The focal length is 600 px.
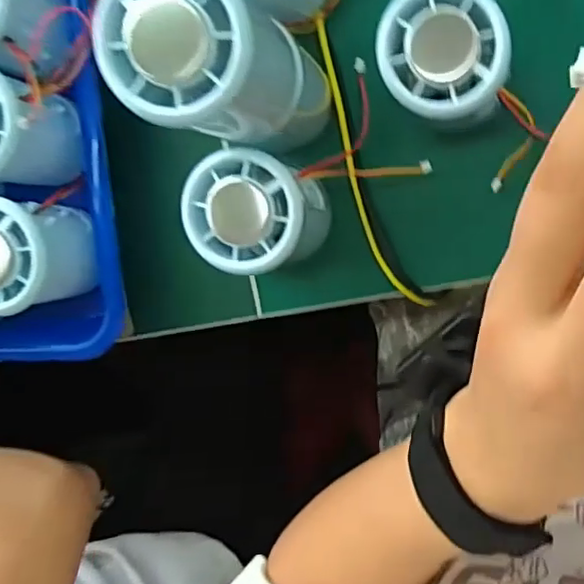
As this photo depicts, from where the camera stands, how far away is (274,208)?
28.8cm

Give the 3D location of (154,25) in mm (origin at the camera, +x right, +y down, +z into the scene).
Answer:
(-41, -92, 225)

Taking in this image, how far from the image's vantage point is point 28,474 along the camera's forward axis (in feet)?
1.21

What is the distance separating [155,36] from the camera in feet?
0.74

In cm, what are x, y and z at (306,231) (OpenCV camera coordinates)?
(1.3, -2.9, 28.7)

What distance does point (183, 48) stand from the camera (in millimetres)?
225

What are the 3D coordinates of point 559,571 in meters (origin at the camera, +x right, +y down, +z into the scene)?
(0.134, 0.138, 0.269)

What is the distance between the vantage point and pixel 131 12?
0.752ft

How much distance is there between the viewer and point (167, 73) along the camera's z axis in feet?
0.76

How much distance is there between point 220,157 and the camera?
295mm

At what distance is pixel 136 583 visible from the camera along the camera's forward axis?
0.53m

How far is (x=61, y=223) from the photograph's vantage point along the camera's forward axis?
35.3cm
